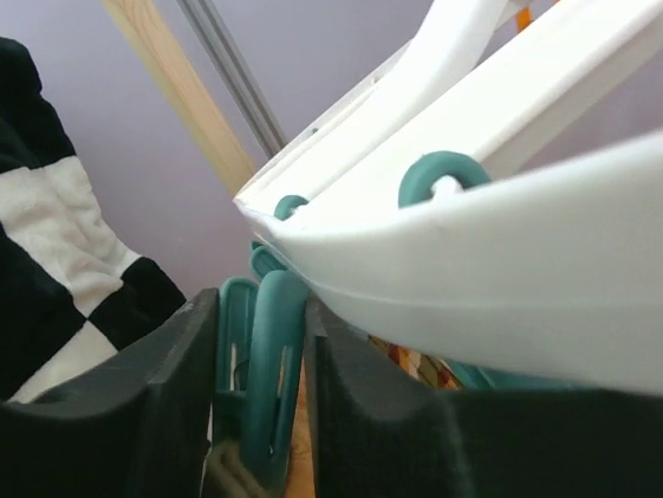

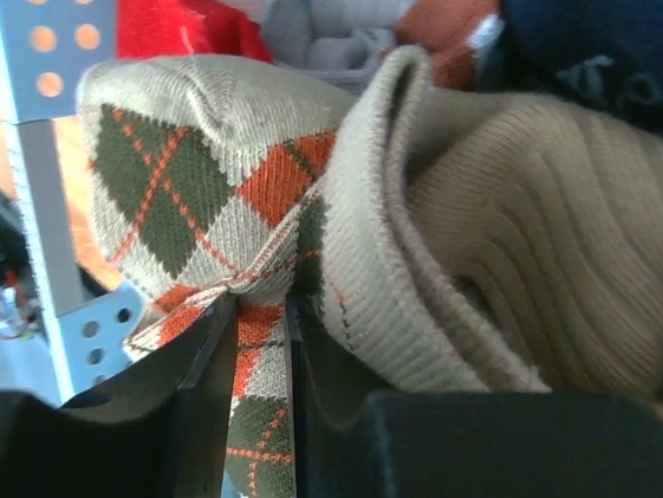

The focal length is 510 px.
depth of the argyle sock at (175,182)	115mm
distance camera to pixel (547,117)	86mm
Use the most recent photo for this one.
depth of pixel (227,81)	107mm
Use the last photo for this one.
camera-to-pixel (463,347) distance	78mm
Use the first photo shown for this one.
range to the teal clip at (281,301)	136mm
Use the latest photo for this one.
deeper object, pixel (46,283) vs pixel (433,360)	pixel (46,283)
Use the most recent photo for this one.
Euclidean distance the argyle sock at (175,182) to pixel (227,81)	26mm
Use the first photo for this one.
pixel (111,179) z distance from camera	622mm
